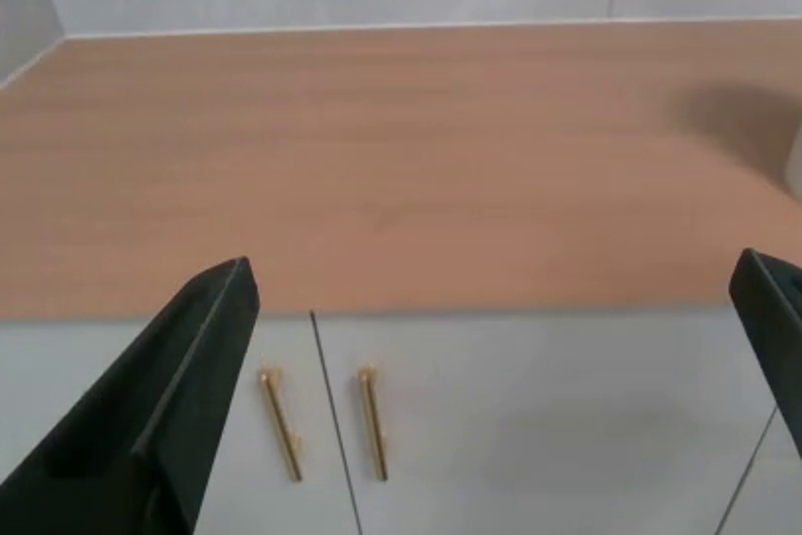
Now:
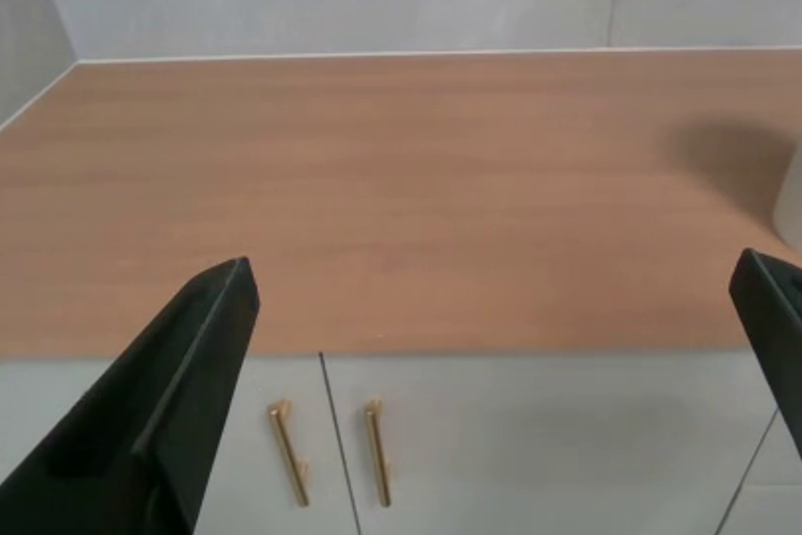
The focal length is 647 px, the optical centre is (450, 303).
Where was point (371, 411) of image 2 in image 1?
[366, 377]
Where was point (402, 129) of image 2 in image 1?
[399, 97]
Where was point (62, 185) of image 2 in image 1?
[45, 152]
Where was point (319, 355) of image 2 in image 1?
[311, 316]
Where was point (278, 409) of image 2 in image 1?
[268, 375]
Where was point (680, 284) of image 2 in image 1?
[690, 240]
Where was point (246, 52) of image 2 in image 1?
[239, 27]
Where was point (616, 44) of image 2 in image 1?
[618, 15]
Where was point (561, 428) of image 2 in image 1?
[566, 397]
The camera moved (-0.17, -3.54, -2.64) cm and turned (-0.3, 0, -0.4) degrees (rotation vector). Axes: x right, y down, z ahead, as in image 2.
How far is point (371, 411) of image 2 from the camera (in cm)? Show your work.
In image 1: (366, 377)
Lens distortion: small
With the camera's turn undone = (366, 377) rotated by (0.3, 0, 0.4) degrees = (366, 373)
Shift in y = 373 − 411 = -38 px
Pixels from centre = 373 − 303 = 70 px
Depth = (focal length × move down − pixels from centre × move ahead) / shift = (647 × (-3.54) − 70 × (-2.64)) / (-38) = (-2290.38 − (-184.8)) / (-38) = -2105.58 / (-38) = 55.4 cm
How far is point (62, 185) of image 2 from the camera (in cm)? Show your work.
In image 1: (45, 152)
Lens distortion: small
With the camera's turn undone = (45, 152) rotated by (0.3, 0, 0.4) degrees = (46, 146)
Shift in y = 146 − 185 = -39 px
Pixels from centre = 146 − 303 = -157 px
Depth = (focal length × move down − pixels from centre × move ahead) / shift = (647 × (-3.54) − (-157) × (-2.64)) / (-39) = (-2290.38 − 414.48) / (-39) = -2704.86 / (-39) = 69.4 cm
